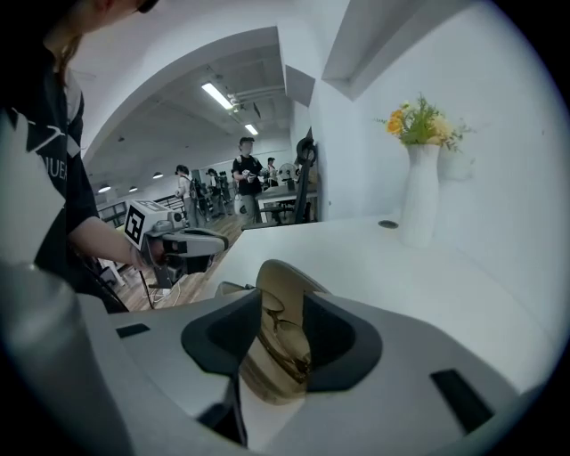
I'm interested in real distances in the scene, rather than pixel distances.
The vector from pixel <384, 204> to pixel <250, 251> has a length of five hundred eighty-three millimetres.
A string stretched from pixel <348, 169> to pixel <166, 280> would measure eight hundred seventy-one millimetres.
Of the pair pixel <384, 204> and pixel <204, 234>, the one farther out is pixel <384, 204>.
